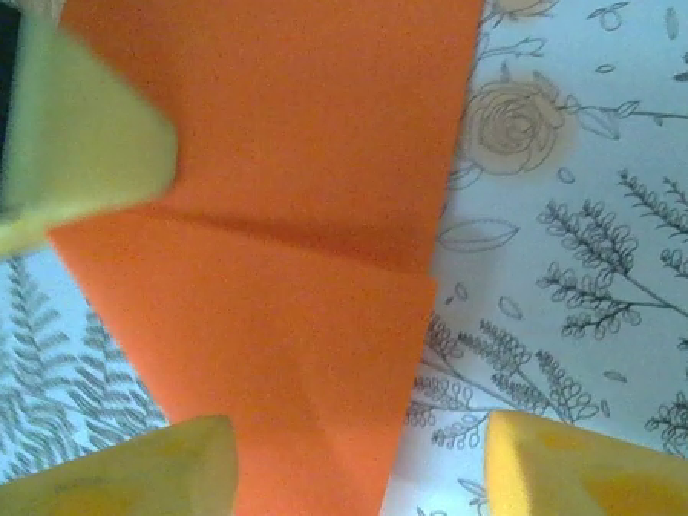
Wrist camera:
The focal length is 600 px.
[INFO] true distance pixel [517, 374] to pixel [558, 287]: 24 millimetres
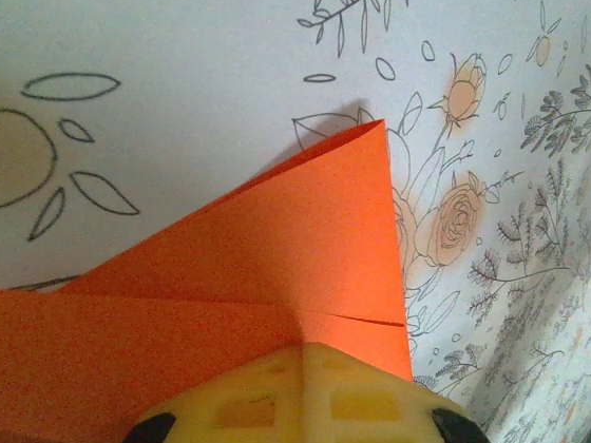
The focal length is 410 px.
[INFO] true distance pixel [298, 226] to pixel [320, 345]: 28 millimetres
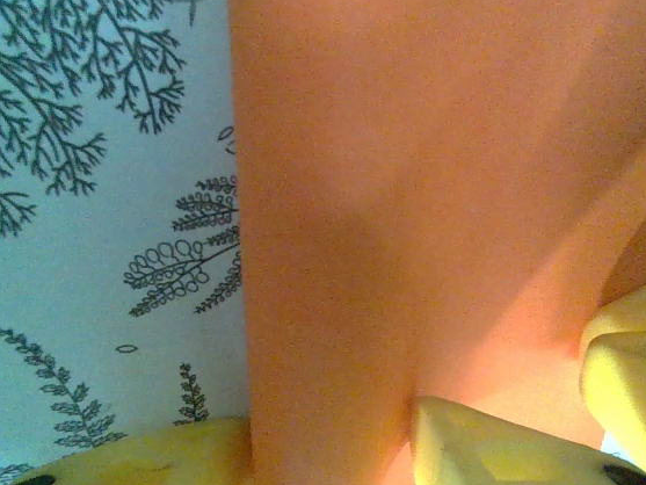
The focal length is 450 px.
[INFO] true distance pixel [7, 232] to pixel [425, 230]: 66 millimetres
